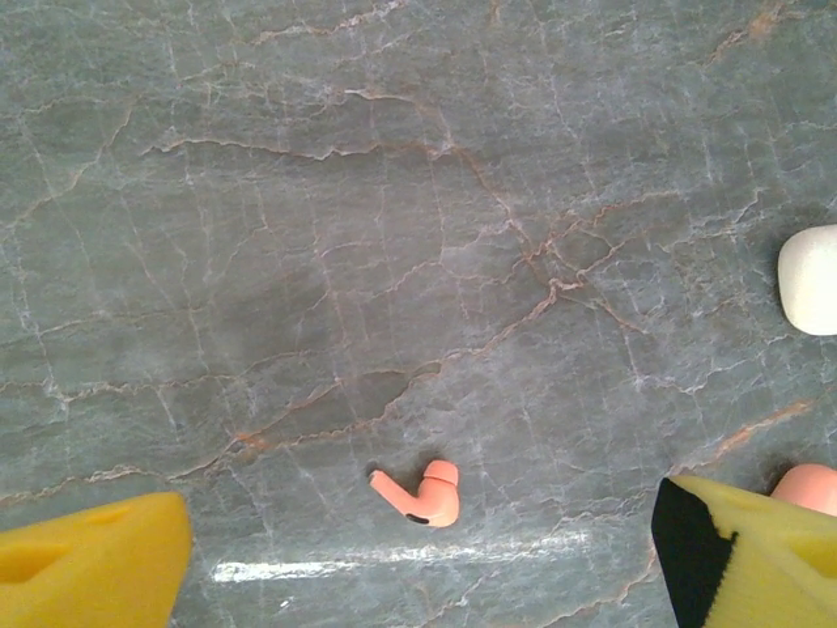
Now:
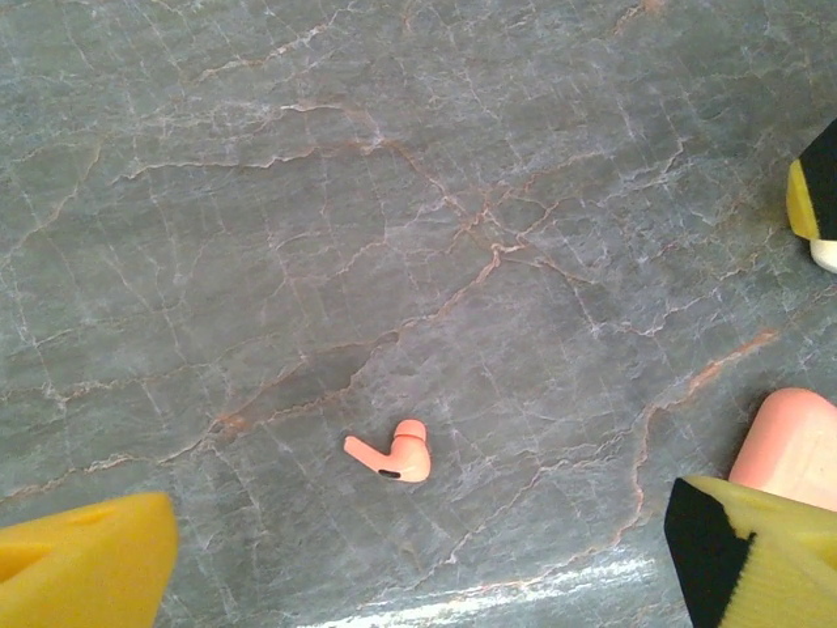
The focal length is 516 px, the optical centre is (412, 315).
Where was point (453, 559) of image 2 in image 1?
[463, 601]
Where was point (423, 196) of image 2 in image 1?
[486, 216]
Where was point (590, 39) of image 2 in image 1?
[687, 62]
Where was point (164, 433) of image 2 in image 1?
[177, 447]
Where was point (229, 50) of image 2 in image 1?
[294, 11]
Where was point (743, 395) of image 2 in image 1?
[767, 463]
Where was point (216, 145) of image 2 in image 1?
[267, 126]
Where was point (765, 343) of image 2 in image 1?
[797, 413]
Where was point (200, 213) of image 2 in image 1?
[241, 204]
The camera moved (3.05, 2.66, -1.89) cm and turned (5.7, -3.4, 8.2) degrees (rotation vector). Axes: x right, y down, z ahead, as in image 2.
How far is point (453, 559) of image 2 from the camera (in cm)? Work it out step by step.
Match in image 1: (463, 601)
Lens distortion: small
Corrected for the turn = (463, 601) rotated by (-5.7, 3.4, -8.2) degrees = (546, 662)
Parallax in y = 662 − 559 = 103 px
Pixels from centre = 662 − 315 = 347 px
Depth = (focal length × move down − pixels from centre × move ahead) / parallax = (516 × 2.66 − 347 × (-1.89)) / 103 = (1372.56 − (-655.83)) / 103 = 2028.39 / 103 = 19.7 cm
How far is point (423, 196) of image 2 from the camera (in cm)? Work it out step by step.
Match in image 1: (486, 216)
Lens distortion: small
Corrected for the turn = (486, 216) rotated by (-5.7, 3.4, -8.2) degrees = (505, 256)
Parallax in x = 505 − 423 = 82 px
Pixels from centre = 505 − 412 = 93 px
Depth = (focal length × move right − pixels from centre × move ahead) / parallax = (516 × 3.05 − 93 × (-1.89)) / 82 = (1573.8 − (-175.77)) / 82 = 1749.57 / 82 = 21.3 cm
